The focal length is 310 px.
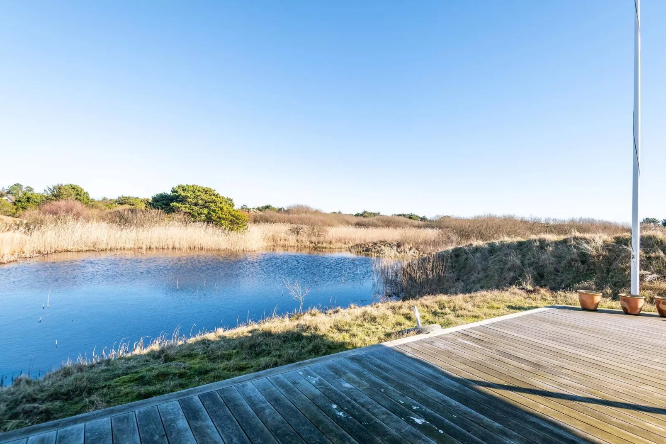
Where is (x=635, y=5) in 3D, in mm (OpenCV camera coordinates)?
(4841, -3461, 4977)

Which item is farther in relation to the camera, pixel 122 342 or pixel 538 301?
pixel 538 301

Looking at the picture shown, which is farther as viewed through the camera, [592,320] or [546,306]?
[546,306]

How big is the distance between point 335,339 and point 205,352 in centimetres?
188

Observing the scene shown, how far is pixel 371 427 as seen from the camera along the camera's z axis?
183 cm

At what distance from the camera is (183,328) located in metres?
6.51

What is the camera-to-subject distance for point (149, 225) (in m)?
17.6

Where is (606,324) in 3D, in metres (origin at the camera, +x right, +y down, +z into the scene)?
(3.77, 1.41, 4.29)

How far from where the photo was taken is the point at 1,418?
249 centimetres

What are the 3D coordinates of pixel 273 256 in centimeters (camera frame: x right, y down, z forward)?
(-313, 181, 1645)

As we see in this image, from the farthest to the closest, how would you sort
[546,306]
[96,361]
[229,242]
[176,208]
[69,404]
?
[176,208] > [229,242] > [546,306] > [96,361] > [69,404]

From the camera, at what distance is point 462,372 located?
104 inches

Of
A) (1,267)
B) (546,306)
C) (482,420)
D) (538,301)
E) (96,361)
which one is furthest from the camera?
(1,267)

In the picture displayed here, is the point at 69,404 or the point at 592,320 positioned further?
the point at 592,320

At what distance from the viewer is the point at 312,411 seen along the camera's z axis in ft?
6.54

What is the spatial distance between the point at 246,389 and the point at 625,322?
205 inches

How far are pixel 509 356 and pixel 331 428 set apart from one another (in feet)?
6.94

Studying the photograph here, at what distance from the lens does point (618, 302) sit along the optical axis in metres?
6.46

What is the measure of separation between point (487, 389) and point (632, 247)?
4.63 meters

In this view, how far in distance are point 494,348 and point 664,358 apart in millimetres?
1584

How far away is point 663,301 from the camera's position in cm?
466

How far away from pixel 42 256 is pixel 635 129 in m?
18.6

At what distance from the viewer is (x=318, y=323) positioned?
5.49 metres
